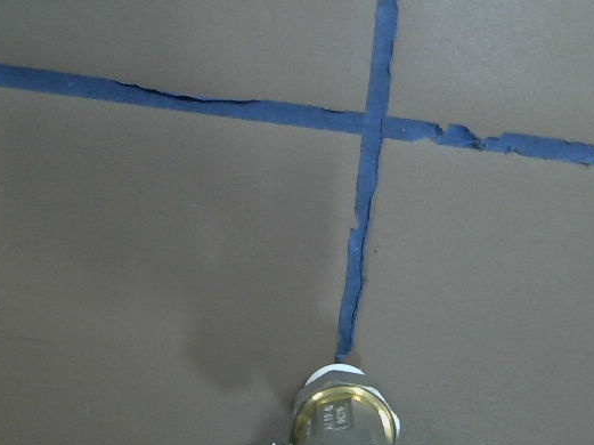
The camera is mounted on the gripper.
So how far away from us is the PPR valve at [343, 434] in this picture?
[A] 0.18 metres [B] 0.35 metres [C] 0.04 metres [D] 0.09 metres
[A]
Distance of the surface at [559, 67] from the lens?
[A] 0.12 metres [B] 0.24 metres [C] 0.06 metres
[B]
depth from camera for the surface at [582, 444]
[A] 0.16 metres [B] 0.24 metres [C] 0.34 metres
[B]
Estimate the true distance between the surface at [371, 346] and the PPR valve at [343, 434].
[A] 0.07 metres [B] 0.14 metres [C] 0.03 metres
[A]
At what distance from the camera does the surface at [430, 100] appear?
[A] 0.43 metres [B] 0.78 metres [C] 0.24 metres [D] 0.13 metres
[C]
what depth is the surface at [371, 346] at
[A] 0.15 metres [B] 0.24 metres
[B]
